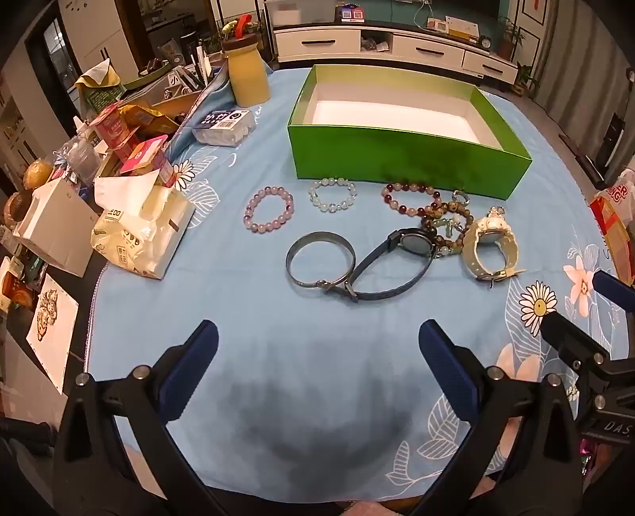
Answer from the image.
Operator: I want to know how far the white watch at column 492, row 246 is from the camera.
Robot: Approximately 21.4 centimeters.
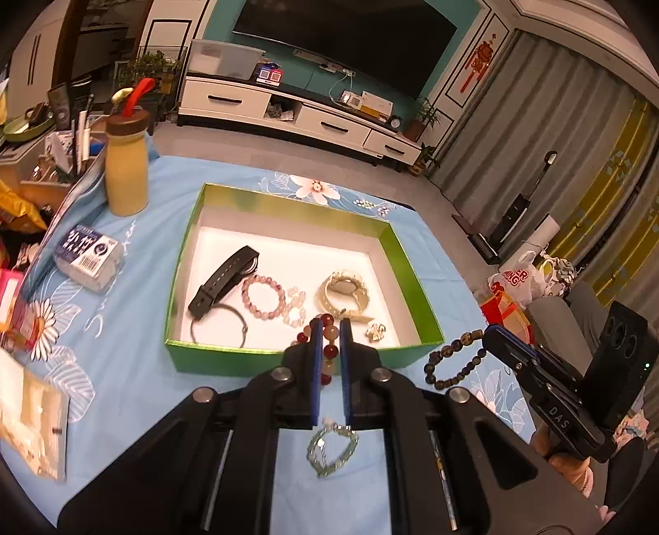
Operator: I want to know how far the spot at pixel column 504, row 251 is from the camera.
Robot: Approximately 189.8 centimeters.
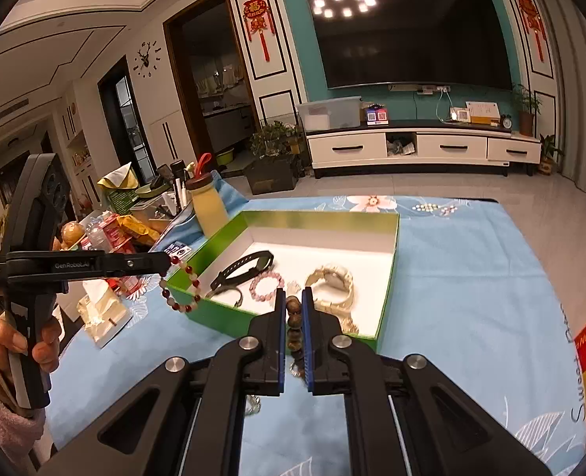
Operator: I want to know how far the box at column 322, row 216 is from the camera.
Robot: Approximately 36.8 centimeters.
